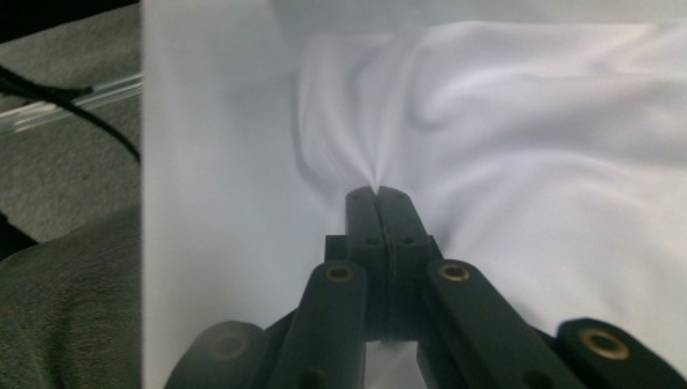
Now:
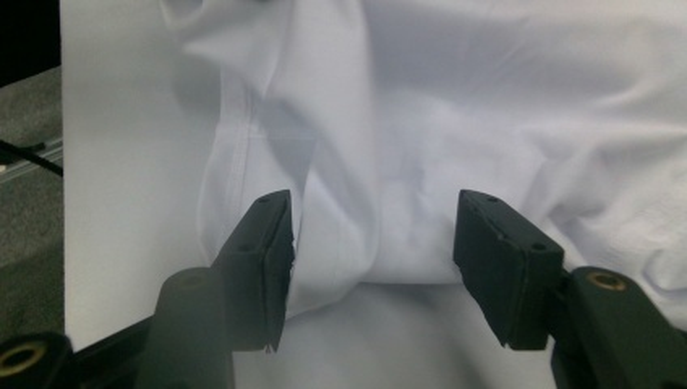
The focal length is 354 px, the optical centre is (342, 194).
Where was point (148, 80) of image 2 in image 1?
[235, 82]
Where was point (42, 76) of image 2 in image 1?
[95, 19]
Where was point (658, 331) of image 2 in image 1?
on the gripper
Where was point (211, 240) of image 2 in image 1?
hidden
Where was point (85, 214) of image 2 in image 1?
[163, 245]
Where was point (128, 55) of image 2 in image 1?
[213, 48]
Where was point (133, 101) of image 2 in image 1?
[218, 107]
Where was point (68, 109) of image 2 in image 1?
[147, 107]
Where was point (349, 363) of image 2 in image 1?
out of view
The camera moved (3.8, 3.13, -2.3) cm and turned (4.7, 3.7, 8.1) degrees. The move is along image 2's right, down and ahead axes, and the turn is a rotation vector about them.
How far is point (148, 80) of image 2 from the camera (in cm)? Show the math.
Same point in image 1: (235, 82)
Lens distortion: small
With the camera's turn undone = (235, 82) rotated by (-4.7, -3.7, -8.1) degrees = (199, 129)
Parallax in x = 199 - 148 = 51 px
Pixels from centre = 199 - 342 = -143 px
Depth = (focal length * move right - pixels from centre * move ahead) / parallax = (354 * 3.8 - (-143) * (-2.3)) / 51 = (1345.2 - 328.9) / 51 = 1016.3 / 51 = 19.9 cm
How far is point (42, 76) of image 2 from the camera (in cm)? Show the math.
Same point in image 1: (95, 19)
Lens distortion: small
With the camera's turn undone = (95, 19) rotated by (-4.7, -3.7, -8.1) degrees = (47, 84)
Parallax in y = 84 - 76 = 8 px, too small to triangulate
Depth by eye ~ 135.8 cm
